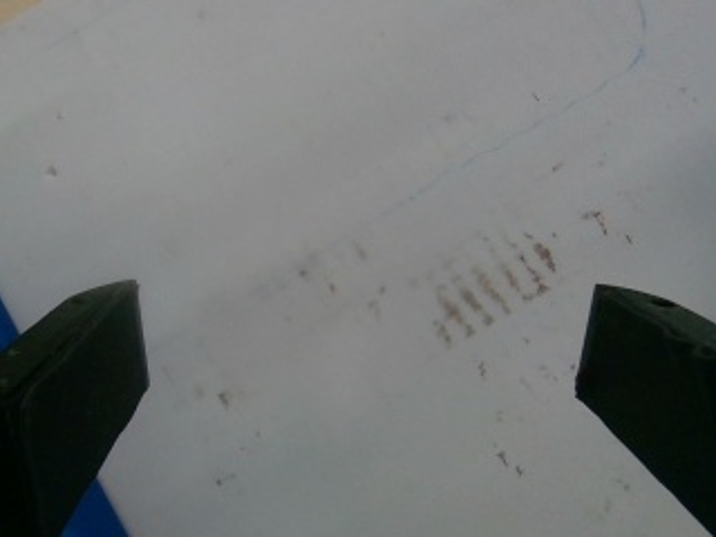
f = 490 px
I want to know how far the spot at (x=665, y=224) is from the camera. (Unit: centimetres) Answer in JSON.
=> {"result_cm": 26.6}
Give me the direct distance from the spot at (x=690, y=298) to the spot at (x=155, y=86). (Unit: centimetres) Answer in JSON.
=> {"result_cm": 30.4}
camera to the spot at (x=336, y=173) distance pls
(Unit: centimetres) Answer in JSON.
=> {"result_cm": 25.9}
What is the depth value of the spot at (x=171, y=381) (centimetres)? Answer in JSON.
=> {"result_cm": 24.5}
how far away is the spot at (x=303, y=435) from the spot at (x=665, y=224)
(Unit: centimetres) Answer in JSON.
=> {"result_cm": 21.6}
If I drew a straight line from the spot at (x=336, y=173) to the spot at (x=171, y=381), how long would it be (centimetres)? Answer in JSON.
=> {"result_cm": 14.0}
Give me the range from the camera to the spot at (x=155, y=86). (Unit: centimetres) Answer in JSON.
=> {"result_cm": 25.9}
